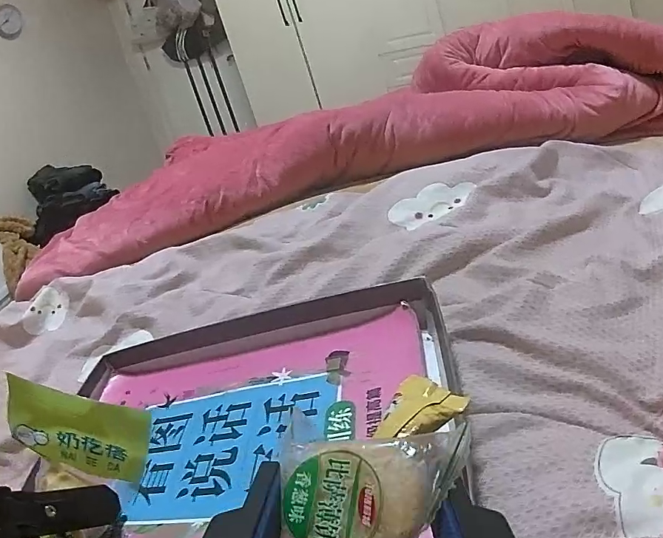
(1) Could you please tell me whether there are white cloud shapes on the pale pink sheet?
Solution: Yes, there are.
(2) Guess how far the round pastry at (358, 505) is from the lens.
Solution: Depth: 0.094 meters.
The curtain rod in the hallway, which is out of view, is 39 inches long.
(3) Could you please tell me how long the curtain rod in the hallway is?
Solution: The curtain rod in the hallway is 39 inches long.
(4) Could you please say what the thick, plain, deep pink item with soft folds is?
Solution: It is a folded quilt.
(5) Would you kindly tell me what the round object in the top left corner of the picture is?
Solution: It is a clock on the wall.
